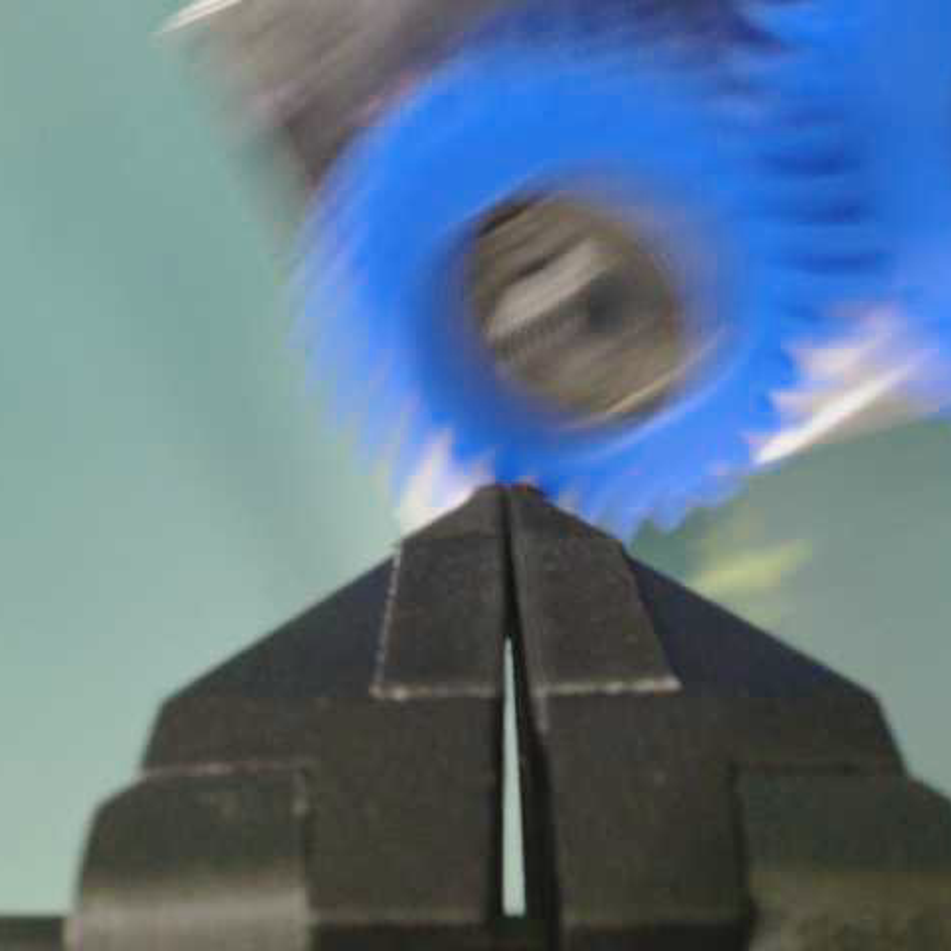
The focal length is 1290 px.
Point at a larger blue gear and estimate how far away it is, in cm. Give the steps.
Pixel: (571, 94)
Edges: (361, 139), (788, 349)
Size in the image = √((788 − 361)² + (349 − 139)²) = 476 px
Physical size ≈ 5.8 cm
Depth = focal length × physical size / size in the image = 1290 × 5.8 / 476 = 15.7 cm
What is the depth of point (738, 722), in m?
0.087
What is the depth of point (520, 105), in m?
0.147
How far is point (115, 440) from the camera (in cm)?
25.5
